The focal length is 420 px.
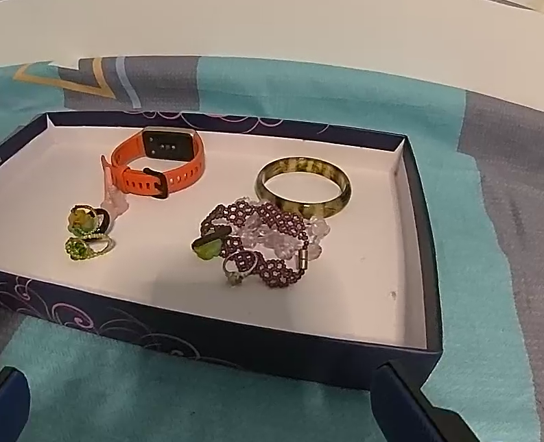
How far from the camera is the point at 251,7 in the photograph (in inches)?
14.21

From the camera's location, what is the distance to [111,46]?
407mm

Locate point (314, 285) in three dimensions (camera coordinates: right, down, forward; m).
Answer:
(0.022, 0.032, 0.212)

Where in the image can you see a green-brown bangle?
(303,188)

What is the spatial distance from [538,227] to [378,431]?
0.200 metres

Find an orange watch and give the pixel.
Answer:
(157,163)

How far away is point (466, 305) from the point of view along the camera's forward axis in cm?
20.4

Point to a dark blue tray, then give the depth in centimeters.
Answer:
(168, 334), 16.4 centimeters

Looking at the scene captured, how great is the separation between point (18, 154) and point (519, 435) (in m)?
0.377

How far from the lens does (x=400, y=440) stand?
90mm

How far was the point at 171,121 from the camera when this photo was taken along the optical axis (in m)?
0.312

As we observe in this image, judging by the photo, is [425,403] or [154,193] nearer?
[425,403]

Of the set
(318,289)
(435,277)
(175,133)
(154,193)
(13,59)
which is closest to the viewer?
(435,277)

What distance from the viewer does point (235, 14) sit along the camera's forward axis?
368 millimetres

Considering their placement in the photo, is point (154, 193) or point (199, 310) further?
point (154, 193)

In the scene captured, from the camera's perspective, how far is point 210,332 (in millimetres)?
157

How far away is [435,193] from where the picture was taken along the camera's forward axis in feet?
0.935

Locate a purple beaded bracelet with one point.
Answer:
(261, 242)

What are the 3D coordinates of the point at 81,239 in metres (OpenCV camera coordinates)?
(-0.108, 0.010, 0.223)

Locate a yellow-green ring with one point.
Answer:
(85, 217)

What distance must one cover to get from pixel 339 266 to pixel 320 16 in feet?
0.814

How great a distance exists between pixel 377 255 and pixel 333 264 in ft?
0.092
